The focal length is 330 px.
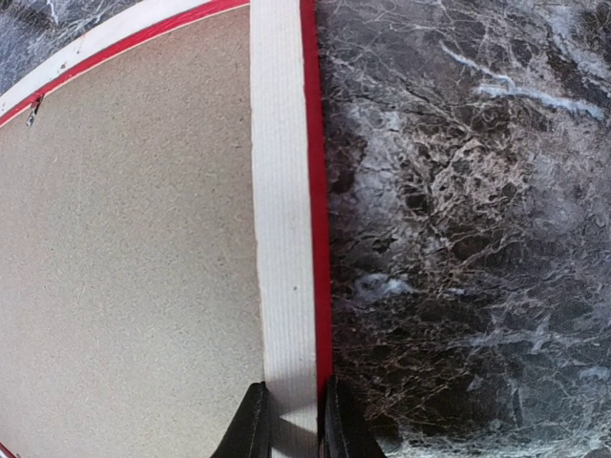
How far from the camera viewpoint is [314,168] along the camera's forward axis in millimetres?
87

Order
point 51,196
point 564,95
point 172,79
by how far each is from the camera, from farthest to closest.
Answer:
point 51,196 > point 172,79 > point 564,95

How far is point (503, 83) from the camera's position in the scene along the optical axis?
8.1 centimetres

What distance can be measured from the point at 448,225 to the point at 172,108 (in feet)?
0.326

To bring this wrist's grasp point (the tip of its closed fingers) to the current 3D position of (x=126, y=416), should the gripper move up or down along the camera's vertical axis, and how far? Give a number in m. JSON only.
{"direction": "down", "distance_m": 0.034}

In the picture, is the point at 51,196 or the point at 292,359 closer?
the point at 292,359

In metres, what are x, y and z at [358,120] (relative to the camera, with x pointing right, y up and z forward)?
(0.019, 0.034, 0.096)

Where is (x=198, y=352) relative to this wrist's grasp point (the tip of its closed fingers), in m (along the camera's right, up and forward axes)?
(-0.035, 0.009, 0.011)

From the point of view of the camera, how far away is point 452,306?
9.0 cm

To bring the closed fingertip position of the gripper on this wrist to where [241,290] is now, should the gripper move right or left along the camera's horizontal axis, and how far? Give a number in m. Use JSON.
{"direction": "left", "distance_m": 0.018}

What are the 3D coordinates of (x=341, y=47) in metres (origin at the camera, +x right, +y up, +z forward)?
(0.015, 0.060, 0.096)

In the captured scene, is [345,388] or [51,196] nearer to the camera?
[345,388]

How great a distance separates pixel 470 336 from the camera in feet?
0.288

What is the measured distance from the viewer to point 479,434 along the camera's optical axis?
0.086 metres

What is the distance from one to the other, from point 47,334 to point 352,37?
0.651 ft

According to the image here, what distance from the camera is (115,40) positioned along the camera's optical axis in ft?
0.357

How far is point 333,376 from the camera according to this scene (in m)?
0.091

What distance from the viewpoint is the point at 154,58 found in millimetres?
108

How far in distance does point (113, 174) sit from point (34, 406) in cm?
17.4

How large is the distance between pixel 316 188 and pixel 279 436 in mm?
75

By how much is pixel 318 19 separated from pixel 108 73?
9.2cm

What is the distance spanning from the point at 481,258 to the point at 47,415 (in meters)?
0.246

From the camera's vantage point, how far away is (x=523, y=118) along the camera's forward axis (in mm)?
80

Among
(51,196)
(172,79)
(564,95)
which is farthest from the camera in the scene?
(51,196)

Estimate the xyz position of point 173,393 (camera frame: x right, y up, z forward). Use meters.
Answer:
(-0.048, -0.063, 0.110)

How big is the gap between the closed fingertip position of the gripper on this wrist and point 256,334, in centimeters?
2.4
